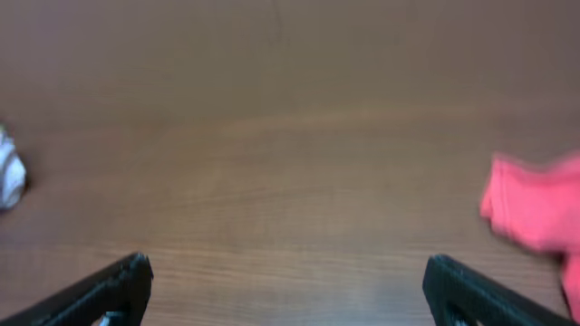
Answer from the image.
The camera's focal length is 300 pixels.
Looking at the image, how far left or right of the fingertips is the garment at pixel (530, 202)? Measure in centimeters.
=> right: 29.4 cm
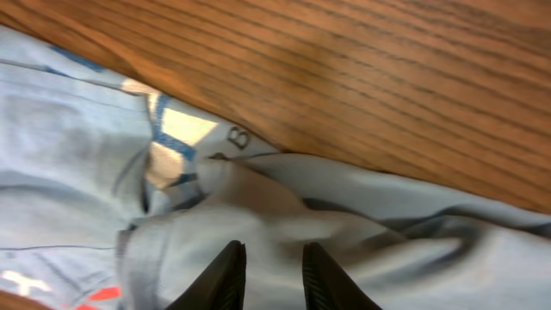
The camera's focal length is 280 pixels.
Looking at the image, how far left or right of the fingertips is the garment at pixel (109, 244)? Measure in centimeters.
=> left: 9.3 cm
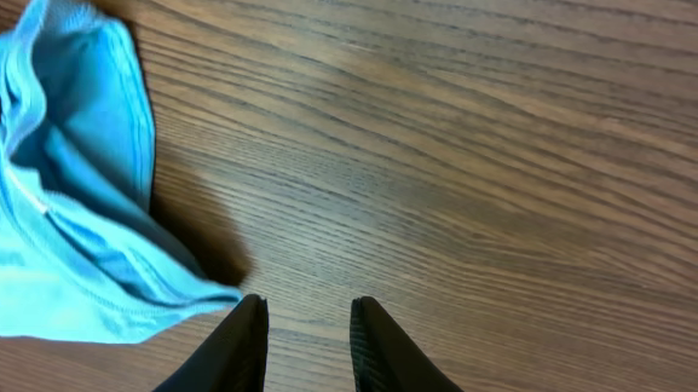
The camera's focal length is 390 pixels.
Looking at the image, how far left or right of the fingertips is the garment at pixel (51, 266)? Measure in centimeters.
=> left: 15.0 cm
